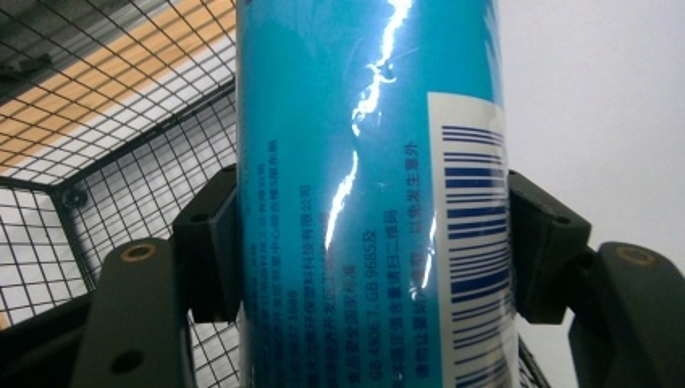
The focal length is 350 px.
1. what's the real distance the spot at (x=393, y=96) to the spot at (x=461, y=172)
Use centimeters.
approximately 2 centimeters
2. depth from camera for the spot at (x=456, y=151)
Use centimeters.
approximately 7 centimeters
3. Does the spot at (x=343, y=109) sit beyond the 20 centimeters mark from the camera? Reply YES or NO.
NO
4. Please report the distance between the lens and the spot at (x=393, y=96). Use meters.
approximately 0.06 meters
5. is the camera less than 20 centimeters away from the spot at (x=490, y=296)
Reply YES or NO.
YES
